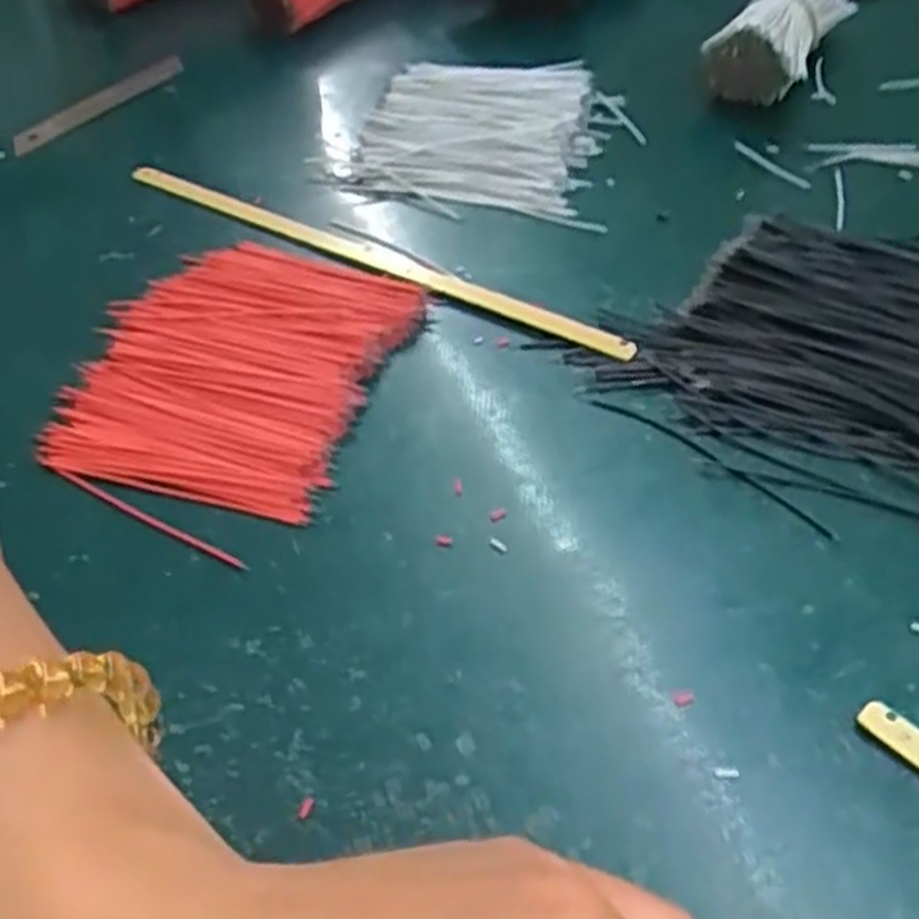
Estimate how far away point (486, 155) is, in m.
0.35
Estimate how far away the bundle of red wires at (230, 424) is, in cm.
29.9
